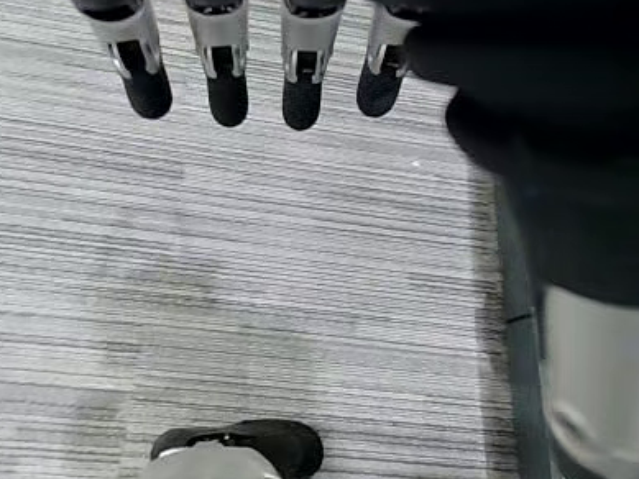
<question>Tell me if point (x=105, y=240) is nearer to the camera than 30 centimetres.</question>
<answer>no</answer>
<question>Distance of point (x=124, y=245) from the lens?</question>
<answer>approximately 61.5 centimetres</answer>
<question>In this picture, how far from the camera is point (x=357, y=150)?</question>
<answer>approximately 72.8 centimetres</answer>
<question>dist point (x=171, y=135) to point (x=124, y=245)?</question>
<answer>approximately 16.3 centimetres</answer>
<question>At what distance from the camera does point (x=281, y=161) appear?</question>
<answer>approximately 69.6 centimetres</answer>
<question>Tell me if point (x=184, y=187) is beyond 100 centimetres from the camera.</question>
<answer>no</answer>
